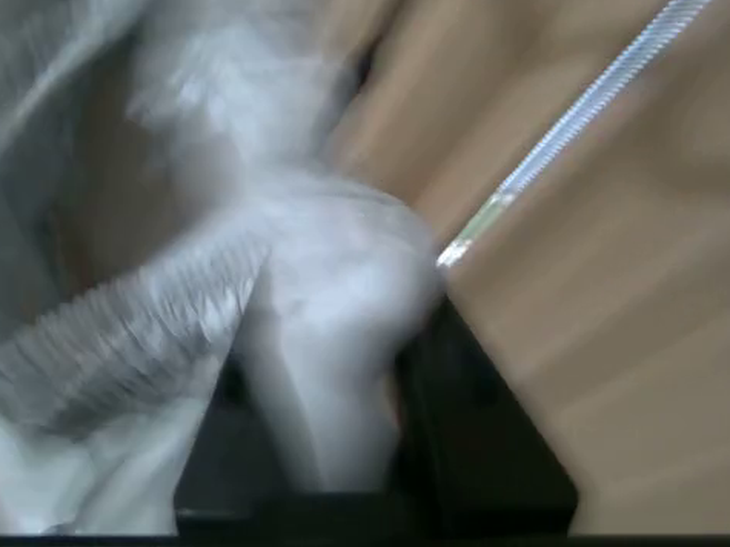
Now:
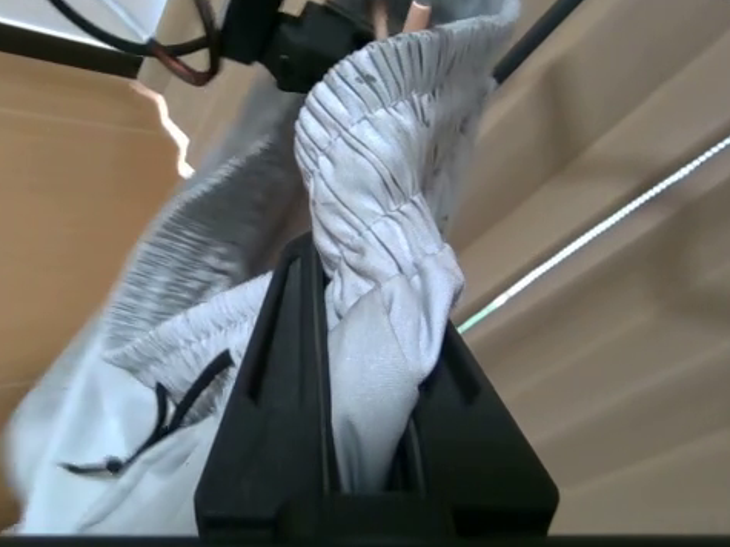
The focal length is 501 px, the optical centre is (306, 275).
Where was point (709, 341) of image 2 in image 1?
[710, 214]
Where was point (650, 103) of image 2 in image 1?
out of view
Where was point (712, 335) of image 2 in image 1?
[713, 206]
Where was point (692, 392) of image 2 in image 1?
[699, 273]
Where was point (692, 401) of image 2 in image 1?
[701, 283]
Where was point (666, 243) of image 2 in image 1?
[647, 113]
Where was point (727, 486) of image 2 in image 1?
out of view
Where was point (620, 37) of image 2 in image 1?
out of view
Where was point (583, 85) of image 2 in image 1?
out of view
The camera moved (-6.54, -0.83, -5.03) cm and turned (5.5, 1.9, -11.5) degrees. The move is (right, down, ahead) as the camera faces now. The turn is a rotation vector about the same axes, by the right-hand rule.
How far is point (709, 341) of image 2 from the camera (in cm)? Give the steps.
Match in image 1: (710, 214)
Lens distortion: small
With the camera's turn undone = (710, 214) rotated by (-5.5, -1.9, 11.5) degrees = (683, 341)
Shift in x = 683 - 709 = -26 px
Pixels from centre = 683 - 306 = 377 px
Depth = (focal length · move right - pixels from centre · move ahead) / shift = (501 · (-6.54) - 377 · (-5.03)) / (-26) = (-3276.54 - (-1896.31)) / (-26) = -1380.23 / (-26) = 53.1 cm
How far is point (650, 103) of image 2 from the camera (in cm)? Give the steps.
Match in image 1: out of view, so can't triangulate
Depth ≈ 55.3 cm
